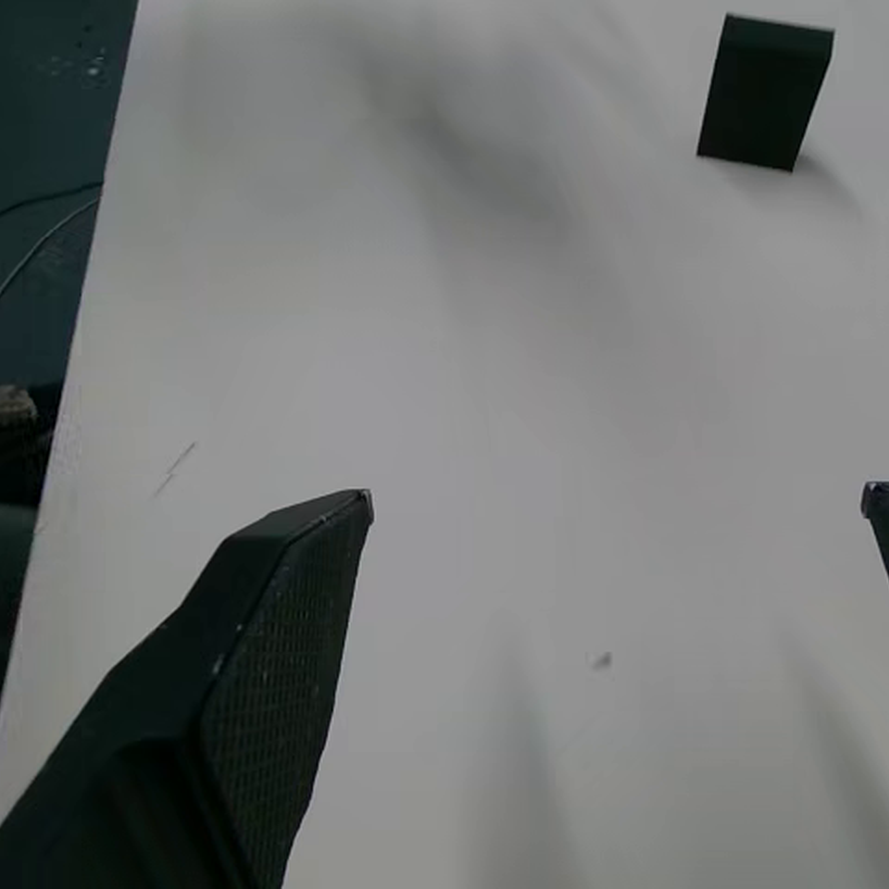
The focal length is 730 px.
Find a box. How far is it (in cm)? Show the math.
Pixel: (762, 91)
Endpoints: (712, 82), (814, 103)
Size in the image = √((814 - 712)² + (103 - 82)²) = 104 px
Physical size ≈ 4.1 cm
Distance from the camera = focal length × physical size / size in the image = 730 × 4.1 / 104 = 28.8 cm
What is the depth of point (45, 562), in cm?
21.6
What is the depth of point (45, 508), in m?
0.225
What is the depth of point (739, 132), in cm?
30.6
